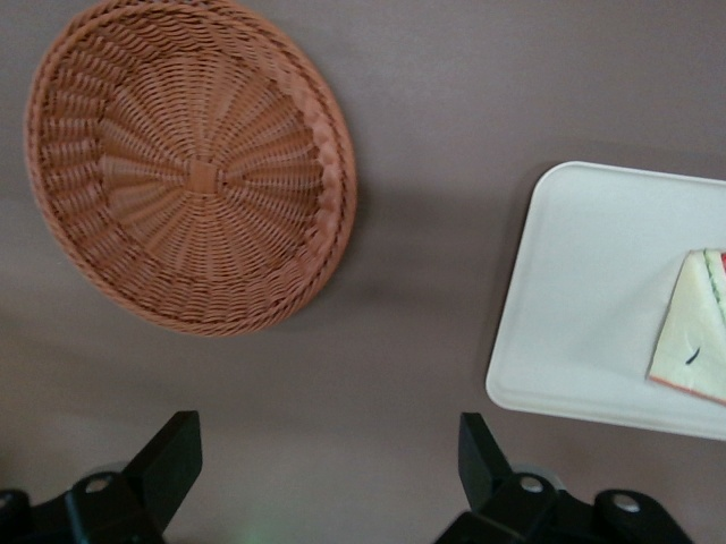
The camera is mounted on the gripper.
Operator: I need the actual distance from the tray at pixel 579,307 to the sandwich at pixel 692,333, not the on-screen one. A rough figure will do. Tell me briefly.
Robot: 10 centimeters
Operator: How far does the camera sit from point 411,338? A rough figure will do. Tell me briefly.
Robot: About 47 centimeters.
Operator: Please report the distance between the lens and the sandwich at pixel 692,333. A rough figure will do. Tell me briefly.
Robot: Around 40 centimeters.
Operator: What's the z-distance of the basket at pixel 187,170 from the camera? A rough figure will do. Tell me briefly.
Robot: About 42 centimeters.
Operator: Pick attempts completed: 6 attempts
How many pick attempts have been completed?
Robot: 6 attempts have been completed.
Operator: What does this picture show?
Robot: A round woven basket and a white tray holding a pale wedge-shaped item sit on a grayish surface, with black gripper fingers at the bottom edge.
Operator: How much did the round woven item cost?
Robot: The photo can't tell us its price.
